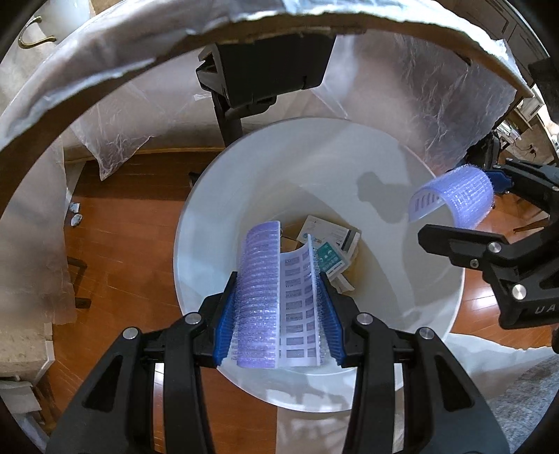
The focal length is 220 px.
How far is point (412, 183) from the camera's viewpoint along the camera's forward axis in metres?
0.195

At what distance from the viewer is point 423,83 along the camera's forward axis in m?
0.294

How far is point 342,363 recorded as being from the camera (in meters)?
0.063

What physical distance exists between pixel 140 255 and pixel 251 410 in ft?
2.696

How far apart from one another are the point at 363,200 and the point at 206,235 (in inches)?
7.26

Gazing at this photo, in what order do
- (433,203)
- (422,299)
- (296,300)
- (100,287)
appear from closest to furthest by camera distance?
(296,300) < (433,203) < (422,299) < (100,287)

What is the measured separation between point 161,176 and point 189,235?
0.924 meters

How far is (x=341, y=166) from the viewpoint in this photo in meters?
0.229

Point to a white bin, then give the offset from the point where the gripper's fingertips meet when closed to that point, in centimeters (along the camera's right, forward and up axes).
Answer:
(210,223), offset (-6.6, 7.4, 3.8)

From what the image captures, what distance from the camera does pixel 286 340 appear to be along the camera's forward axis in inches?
3.66

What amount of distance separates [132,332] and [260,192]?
0.193m

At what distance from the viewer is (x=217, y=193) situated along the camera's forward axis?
0.202m

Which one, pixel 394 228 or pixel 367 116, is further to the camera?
pixel 367 116

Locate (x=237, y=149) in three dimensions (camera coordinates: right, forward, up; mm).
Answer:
(-38, 194, 74)

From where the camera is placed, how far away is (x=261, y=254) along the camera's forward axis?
12.3cm

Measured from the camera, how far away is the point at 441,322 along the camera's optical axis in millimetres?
149

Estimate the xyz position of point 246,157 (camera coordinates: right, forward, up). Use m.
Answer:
(-0.031, 0.203, 0.069)

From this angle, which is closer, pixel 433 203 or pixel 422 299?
pixel 433 203

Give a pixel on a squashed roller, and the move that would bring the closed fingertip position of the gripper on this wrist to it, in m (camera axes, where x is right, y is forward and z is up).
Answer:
(276, 304), offset (0.000, -0.034, -0.002)

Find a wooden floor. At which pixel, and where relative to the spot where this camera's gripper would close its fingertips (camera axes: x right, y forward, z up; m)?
(119, 216), offset (-0.797, 0.736, 0.088)
